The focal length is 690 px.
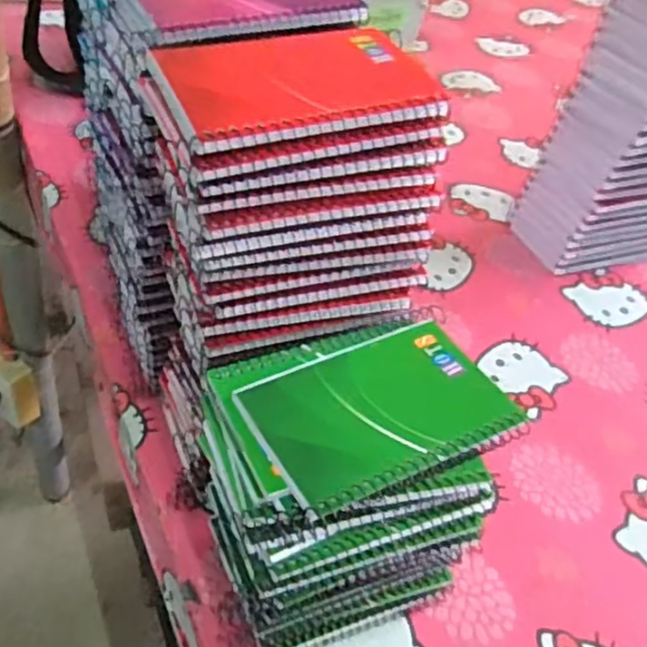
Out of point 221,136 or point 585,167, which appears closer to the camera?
point 221,136

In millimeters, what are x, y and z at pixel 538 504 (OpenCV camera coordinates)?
(157, 141, 550)

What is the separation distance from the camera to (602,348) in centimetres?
68.5

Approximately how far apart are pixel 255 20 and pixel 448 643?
0.401m

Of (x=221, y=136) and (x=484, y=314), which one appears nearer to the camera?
(x=221, y=136)

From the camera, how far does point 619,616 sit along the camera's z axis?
0.496 meters

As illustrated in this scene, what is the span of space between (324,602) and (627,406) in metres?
0.349

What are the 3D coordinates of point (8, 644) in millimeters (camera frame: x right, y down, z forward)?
(-571, 585, 1124)

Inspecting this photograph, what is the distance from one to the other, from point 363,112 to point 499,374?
355 mm

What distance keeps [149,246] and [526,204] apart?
0.455m

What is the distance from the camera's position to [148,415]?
1.766 feet

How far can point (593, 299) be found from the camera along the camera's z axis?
731mm

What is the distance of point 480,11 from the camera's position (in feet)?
4.054

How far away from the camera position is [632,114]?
0.647m

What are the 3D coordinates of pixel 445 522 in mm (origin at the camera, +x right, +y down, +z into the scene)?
(62, 109, 382)

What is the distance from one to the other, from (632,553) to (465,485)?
239 millimetres

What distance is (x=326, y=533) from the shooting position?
0.348 m

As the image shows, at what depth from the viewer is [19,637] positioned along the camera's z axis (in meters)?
1.139

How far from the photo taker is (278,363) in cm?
37.8

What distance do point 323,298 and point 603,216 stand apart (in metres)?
0.401
